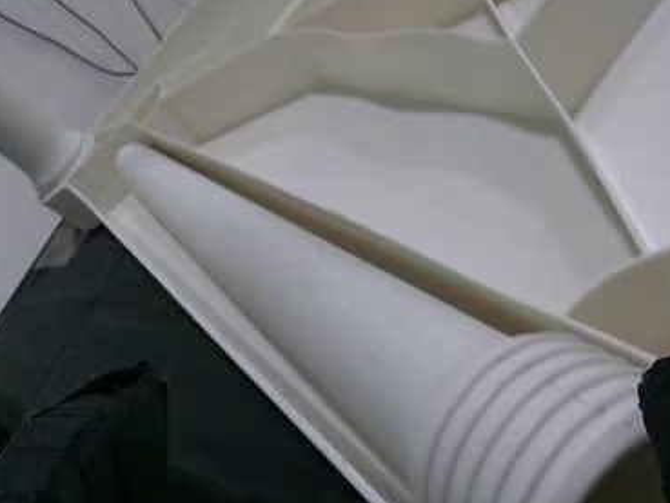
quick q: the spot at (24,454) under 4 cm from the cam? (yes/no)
no
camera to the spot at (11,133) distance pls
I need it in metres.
0.517 m
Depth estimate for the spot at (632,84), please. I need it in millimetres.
179 mm
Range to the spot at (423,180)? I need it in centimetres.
21.2 cm
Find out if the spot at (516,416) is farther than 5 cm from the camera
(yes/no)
yes
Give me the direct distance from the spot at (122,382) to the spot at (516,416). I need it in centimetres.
5.6 cm
